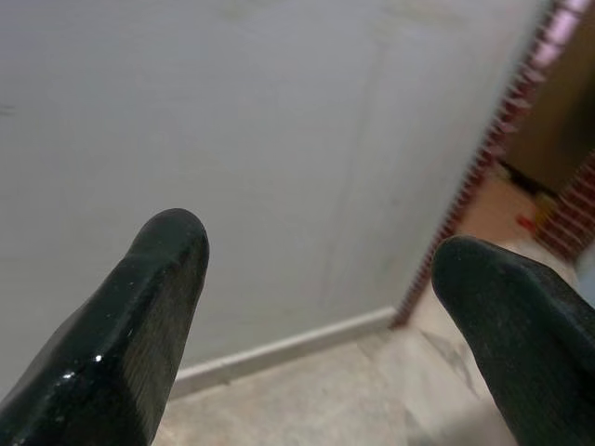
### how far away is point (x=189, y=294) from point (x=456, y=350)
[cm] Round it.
Approximately 116 cm

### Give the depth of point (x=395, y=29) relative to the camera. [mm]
Approximately 546 mm

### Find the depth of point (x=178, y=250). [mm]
Approximately 80 mm

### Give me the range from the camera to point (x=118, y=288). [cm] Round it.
Approximately 6 cm

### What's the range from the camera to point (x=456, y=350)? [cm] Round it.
Approximately 108 cm

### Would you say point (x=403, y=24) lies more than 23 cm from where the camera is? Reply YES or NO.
YES

